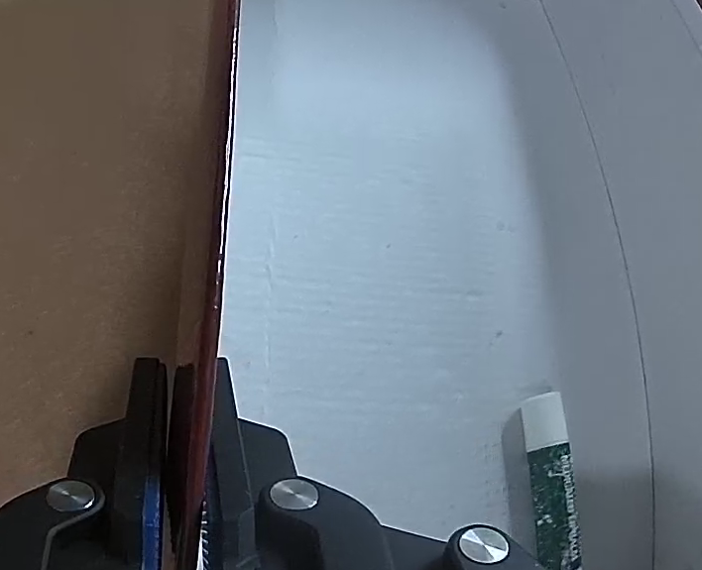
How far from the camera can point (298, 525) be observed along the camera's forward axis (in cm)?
7.9

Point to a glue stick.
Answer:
(548, 480)

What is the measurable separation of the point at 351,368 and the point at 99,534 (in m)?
0.136

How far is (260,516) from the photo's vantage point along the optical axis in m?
0.082

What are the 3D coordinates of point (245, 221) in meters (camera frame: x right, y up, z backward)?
(-0.038, 0.023, -0.215)

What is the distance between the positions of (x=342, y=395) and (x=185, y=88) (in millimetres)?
136

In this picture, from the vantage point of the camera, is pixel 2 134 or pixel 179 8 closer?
pixel 2 134

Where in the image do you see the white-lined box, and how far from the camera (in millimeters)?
(402, 195), 238 millimeters

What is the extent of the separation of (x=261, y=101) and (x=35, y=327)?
12.6 cm

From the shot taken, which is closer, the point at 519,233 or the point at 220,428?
the point at 220,428

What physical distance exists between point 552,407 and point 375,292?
7.9 cm

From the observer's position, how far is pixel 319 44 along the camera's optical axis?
0.259 m

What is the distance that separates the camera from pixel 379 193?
23.5 centimetres

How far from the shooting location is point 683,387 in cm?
21.4

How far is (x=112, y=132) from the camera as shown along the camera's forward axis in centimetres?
21.6

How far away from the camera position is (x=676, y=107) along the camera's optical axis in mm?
220

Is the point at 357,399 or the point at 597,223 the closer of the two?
the point at 357,399

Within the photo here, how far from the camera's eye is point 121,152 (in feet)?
0.701

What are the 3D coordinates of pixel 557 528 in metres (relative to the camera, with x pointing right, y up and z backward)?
(0.074, -0.082, -0.188)
